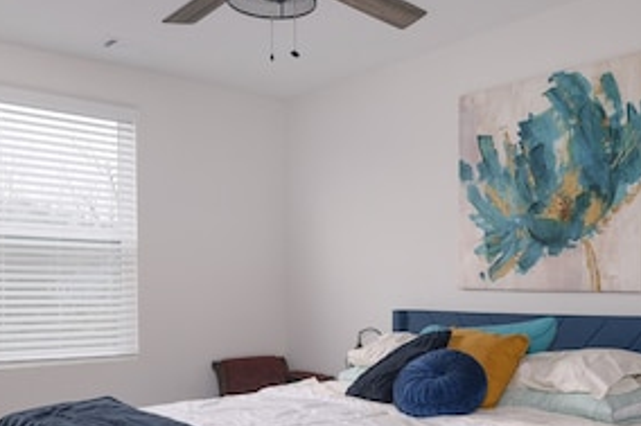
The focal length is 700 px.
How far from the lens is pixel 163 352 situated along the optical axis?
15.8 ft

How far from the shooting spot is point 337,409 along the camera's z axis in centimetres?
305

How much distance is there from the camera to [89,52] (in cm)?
457

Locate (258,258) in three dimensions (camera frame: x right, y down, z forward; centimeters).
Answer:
(-46, 36, 539)

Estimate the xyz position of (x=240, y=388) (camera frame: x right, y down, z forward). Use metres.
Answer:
(-0.55, 1.24, 4.84)

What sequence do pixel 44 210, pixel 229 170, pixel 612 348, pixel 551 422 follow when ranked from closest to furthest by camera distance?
pixel 551 422, pixel 612 348, pixel 44 210, pixel 229 170

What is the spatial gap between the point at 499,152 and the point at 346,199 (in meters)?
1.39

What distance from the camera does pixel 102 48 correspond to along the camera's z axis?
14.7ft

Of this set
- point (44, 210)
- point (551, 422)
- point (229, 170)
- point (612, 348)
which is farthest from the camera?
point (229, 170)

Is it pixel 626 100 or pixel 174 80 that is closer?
pixel 626 100

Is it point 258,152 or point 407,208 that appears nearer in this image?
point 407,208

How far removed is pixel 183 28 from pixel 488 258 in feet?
7.00

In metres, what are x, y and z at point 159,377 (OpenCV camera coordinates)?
(-1.10, 1.14, 4.78)

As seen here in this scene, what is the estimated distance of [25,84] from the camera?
14.7 ft

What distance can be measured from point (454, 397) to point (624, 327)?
0.97 meters

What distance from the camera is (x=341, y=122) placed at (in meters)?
5.13

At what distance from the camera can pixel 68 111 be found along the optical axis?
181 inches

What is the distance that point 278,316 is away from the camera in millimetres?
5448

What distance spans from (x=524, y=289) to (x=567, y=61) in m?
1.20

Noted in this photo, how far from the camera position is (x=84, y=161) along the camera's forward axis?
15.3ft

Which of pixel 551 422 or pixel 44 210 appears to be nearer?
pixel 551 422

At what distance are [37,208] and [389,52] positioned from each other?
2378 mm

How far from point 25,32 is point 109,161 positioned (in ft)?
2.96
